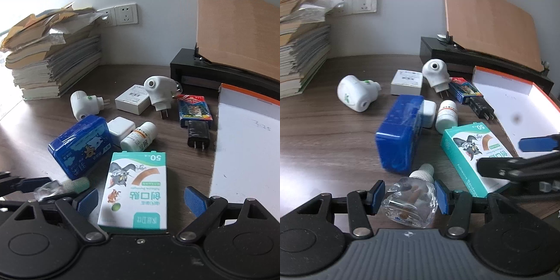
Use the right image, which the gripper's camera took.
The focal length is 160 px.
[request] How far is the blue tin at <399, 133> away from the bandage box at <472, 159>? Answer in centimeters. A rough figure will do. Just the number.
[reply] 9
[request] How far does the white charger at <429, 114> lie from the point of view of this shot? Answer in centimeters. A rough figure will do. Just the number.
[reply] 23
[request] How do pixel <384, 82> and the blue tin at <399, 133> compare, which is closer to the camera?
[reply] blue tin at <399, 133>
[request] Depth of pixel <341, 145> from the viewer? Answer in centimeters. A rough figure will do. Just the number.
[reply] 21
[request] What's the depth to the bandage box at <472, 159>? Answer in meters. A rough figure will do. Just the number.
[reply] 0.17
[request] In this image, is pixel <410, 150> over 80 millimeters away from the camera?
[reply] yes
